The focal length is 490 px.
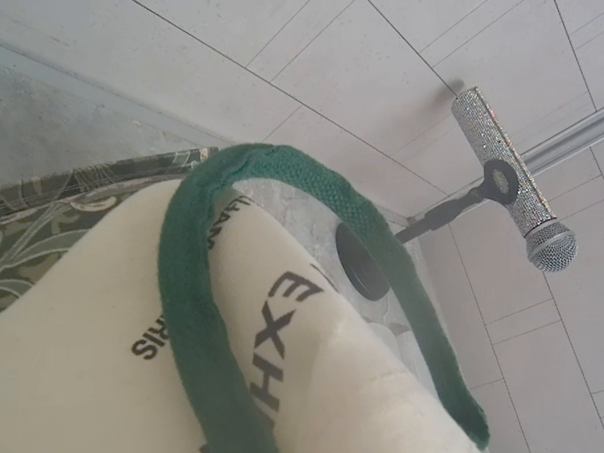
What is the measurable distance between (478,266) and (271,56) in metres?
0.580

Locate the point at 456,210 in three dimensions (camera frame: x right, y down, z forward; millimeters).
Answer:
(191, -14, 614)

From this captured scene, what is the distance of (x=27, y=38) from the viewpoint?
1.336 ft

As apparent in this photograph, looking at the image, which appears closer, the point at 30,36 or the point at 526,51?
the point at 30,36

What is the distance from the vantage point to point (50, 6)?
0.396 m

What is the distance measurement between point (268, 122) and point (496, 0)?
261 millimetres

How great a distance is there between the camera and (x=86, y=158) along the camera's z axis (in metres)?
0.393

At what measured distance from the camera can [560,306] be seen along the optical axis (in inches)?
31.80

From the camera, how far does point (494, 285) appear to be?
880 mm

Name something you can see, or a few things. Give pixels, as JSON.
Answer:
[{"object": "green handle", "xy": [198, 312]}]

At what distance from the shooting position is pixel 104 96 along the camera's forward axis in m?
0.439

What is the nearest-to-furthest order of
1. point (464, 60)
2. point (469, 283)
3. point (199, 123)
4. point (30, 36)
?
point (30, 36) < point (199, 123) < point (464, 60) < point (469, 283)

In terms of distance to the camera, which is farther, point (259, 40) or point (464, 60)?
point (464, 60)

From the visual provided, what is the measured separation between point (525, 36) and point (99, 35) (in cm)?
45.7

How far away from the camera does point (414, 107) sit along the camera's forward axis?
0.649m

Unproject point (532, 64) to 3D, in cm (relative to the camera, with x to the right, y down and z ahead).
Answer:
(28.8, -18.2, 65.0)

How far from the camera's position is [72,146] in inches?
15.24

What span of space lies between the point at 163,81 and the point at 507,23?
1.219 ft
